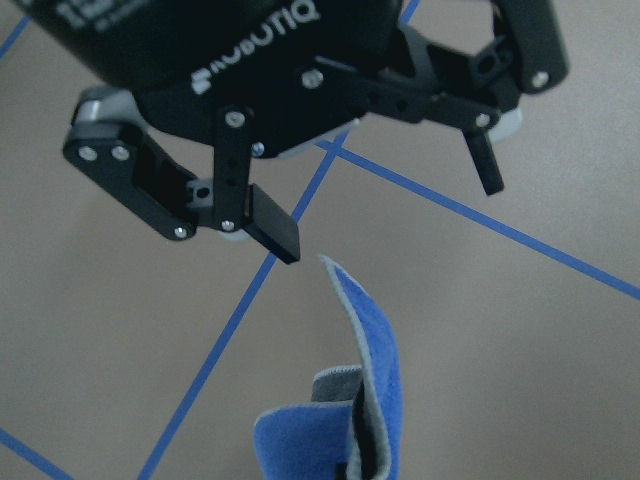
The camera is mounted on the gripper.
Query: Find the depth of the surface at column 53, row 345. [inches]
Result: 17.8 inches.
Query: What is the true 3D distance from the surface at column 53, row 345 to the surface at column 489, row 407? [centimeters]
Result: 41.7 centimeters.
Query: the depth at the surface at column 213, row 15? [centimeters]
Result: 10.4 centimeters.
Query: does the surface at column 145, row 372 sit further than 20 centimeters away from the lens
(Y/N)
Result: Y.
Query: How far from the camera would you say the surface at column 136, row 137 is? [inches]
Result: 5.7 inches.
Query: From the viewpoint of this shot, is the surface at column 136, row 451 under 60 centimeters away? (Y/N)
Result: Y.
